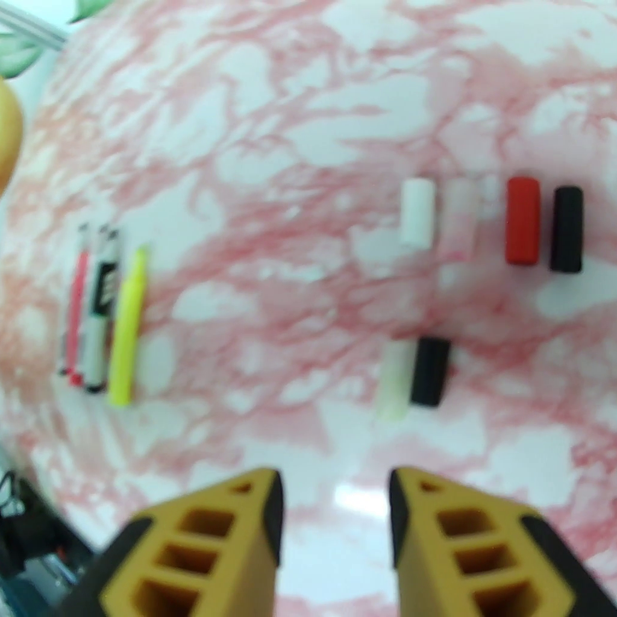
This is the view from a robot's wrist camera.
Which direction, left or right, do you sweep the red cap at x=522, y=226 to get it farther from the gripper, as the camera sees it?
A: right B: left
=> A
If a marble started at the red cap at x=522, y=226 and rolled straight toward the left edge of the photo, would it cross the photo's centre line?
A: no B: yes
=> B
